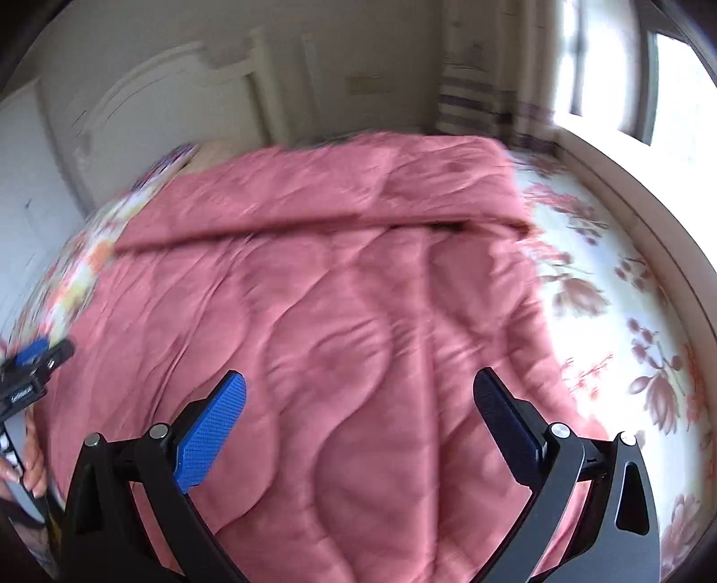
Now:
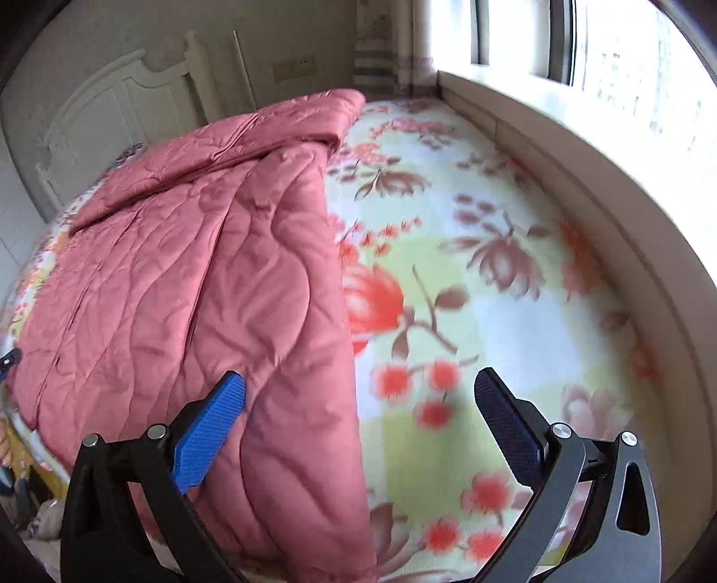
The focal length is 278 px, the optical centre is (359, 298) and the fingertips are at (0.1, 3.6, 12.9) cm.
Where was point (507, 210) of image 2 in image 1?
[659, 339]
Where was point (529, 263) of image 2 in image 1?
[672, 398]
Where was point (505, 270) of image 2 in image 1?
[662, 409]
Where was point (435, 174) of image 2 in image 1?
[606, 286]
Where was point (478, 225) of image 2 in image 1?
[646, 360]
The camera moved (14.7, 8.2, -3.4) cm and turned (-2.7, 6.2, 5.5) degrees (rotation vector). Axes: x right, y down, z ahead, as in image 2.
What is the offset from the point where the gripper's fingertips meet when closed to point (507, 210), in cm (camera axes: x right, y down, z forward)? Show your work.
Same point in image 1: (659, 339)
Lens distortion: too large to triangulate
Depth by eye ≈ 20.8 cm
Right of the camera ≈ 12.9 cm
Down from the camera ≈ -7.6 cm
Offset = (right, down, depth) − fingertips = (12.9, -7.6, 20.8) − (0.1, 3.6, 12.9) = (12.8, -11.2, 7.9) cm
Between the fingers? no
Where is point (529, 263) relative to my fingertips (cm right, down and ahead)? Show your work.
Same point in image 1: (672, 398)
Lens distortion: too large to triangulate
Depth by eye ≈ 16.9 cm
Right of the camera ≈ 12.0 cm
Down from the camera ≈ -2.5 cm
Offset = (right, down, depth) − fingertips = (12.0, -2.5, 16.9) − (0.1, 3.6, 12.9) = (11.9, -6.1, 4.0) cm
Between the fingers? no
